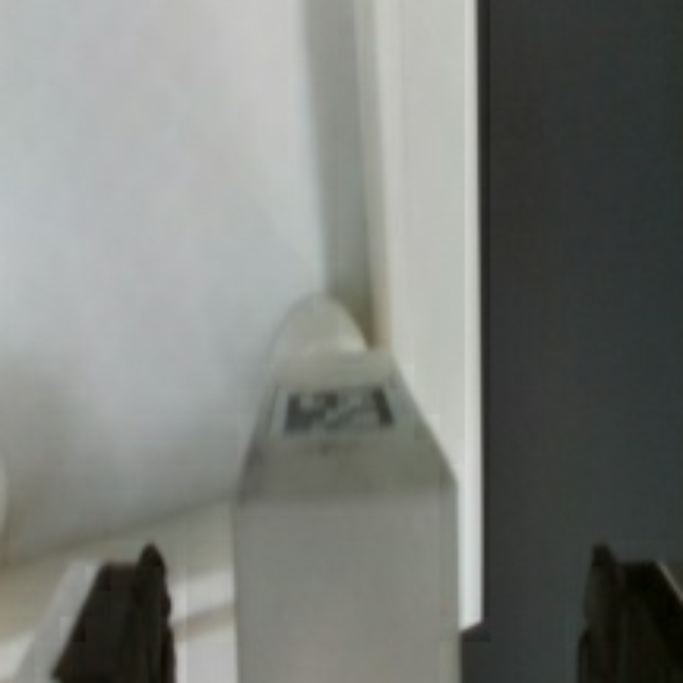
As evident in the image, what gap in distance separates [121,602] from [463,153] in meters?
0.106

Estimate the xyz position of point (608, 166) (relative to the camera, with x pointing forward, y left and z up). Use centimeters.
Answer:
(18.0, -9.6, 3.6)

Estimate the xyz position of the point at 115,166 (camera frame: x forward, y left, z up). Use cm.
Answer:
(14.8, 6.7, 2.9)

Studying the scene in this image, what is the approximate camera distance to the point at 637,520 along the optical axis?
21.0 cm

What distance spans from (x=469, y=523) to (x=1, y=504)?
0.146 m

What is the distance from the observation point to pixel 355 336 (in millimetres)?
154

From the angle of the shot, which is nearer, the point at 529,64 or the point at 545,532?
the point at 529,64

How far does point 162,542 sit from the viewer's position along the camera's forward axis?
0.162m

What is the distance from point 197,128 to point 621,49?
0.144 m

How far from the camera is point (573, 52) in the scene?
170mm

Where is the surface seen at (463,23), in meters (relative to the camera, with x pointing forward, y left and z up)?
(0.133, -0.032, 0.048)

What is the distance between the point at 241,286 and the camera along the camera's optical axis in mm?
161

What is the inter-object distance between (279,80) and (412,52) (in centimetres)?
4.3

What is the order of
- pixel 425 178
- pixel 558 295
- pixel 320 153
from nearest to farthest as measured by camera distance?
pixel 425 178 < pixel 320 153 < pixel 558 295

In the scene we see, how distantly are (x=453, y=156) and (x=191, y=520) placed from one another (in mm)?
107

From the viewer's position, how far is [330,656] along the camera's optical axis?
74mm

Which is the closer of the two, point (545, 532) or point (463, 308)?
point (463, 308)

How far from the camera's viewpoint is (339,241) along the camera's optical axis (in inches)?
6.48

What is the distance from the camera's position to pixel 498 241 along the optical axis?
0.177 metres

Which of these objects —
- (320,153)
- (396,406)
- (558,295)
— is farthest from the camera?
(558,295)

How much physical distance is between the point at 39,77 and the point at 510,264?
0.501ft

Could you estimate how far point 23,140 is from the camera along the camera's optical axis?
14.3 centimetres

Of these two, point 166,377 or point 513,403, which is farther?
point 513,403
